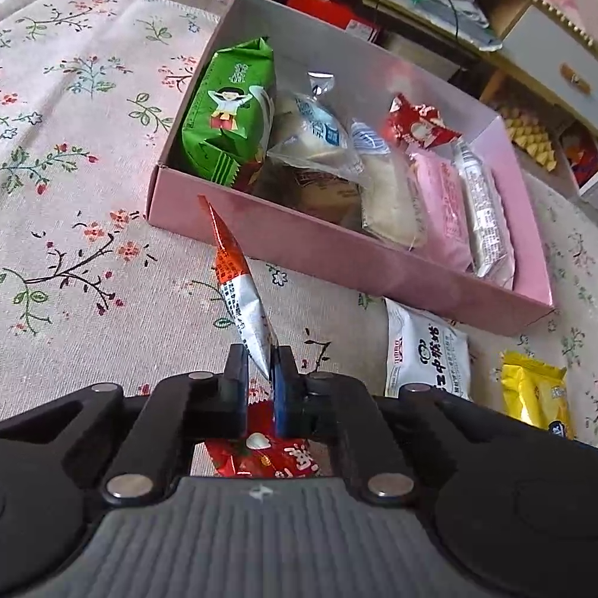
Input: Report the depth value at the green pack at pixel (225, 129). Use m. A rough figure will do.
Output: about 0.19 m
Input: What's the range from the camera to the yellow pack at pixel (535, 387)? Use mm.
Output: about 199 mm
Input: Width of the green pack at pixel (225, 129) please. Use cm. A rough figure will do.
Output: about 4 cm
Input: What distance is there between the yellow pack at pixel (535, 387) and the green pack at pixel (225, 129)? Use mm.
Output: about 209 mm
